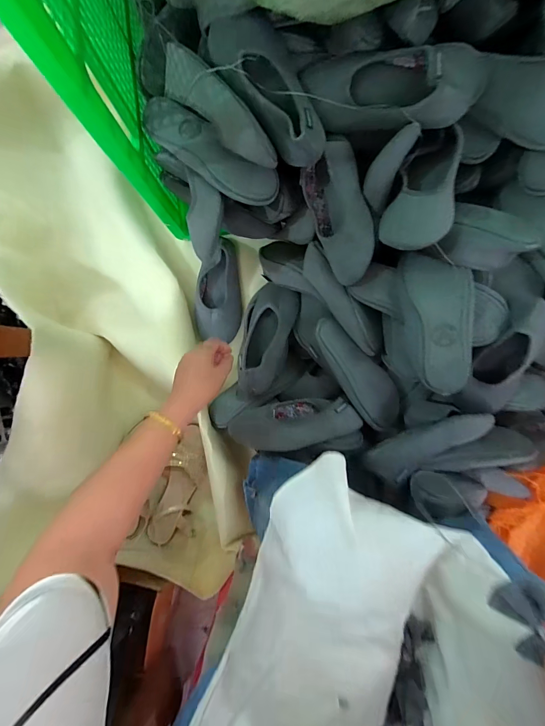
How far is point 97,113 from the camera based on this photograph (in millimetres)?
381

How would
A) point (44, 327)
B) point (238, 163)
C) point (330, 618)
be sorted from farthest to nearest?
point (44, 327) → point (238, 163) → point (330, 618)

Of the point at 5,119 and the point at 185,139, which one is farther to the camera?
the point at 5,119

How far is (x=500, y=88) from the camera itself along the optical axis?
0.488m

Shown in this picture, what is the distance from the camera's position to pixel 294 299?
0.671m

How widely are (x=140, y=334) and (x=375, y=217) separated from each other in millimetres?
500

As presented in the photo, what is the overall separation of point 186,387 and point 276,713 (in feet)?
1.080

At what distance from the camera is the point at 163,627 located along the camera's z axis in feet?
2.200

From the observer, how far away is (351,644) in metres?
0.317

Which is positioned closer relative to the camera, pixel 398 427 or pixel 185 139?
pixel 185 139

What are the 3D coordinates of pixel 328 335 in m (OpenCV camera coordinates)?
(0.100, -0.052, 0.616)

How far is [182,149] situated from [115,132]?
0.375ft

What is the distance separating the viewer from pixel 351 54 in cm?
47.2

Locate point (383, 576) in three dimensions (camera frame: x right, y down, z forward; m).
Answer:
(0.103, 0.196, 0.334)

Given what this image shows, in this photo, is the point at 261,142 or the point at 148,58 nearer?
the point at 261,142

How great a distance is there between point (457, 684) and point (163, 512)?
546mm

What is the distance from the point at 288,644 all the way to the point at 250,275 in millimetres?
638

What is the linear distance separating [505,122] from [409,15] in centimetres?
21.3

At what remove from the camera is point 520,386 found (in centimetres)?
62.4

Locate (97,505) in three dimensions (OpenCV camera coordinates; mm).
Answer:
(-170, 136, 338)

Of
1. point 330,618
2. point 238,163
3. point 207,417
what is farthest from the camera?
point 207,417

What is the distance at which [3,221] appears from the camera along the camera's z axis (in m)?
0.725

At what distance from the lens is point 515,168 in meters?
0.550
